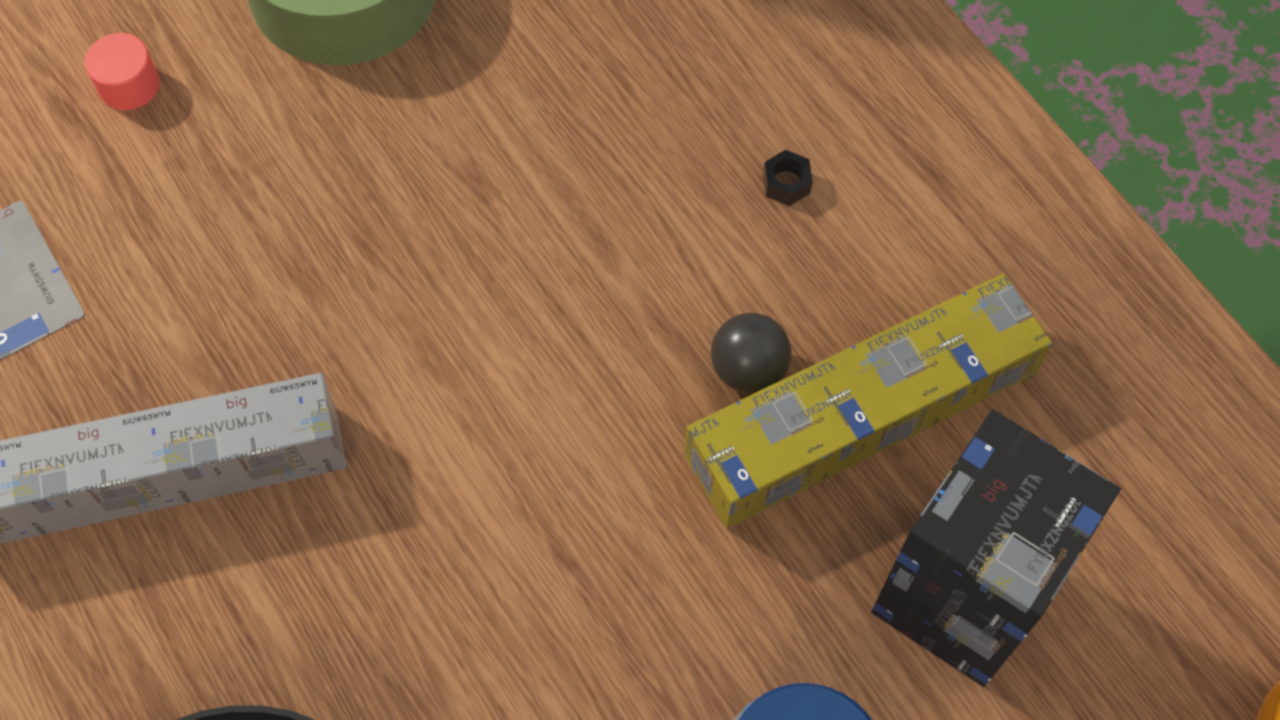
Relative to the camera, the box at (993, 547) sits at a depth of 725 mm.
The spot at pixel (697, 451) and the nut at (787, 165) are 195 mm apart.
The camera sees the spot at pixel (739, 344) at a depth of 860 mm.
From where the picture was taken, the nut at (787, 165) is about 945 mm away.
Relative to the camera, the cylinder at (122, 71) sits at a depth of 942 mm.
